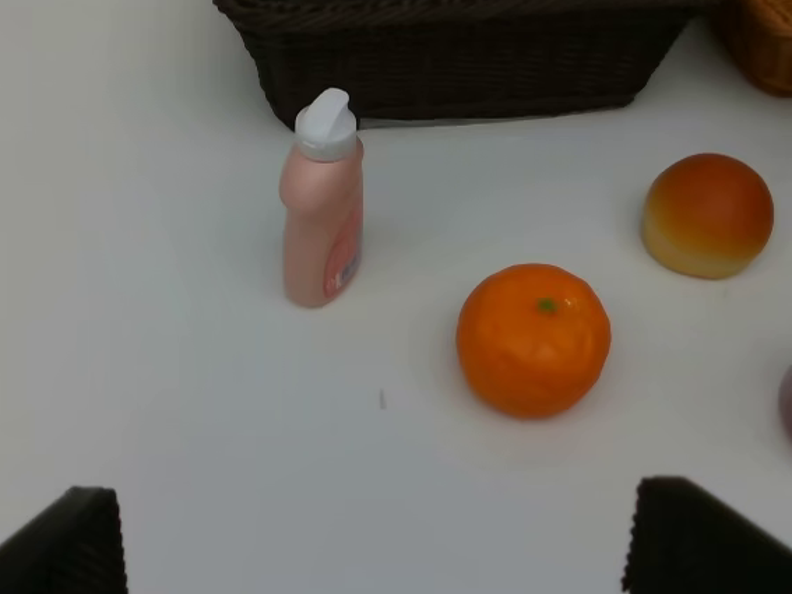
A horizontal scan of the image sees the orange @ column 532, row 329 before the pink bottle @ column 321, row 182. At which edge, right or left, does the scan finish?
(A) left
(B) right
A
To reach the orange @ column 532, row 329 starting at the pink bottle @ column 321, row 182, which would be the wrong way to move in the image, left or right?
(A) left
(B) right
A
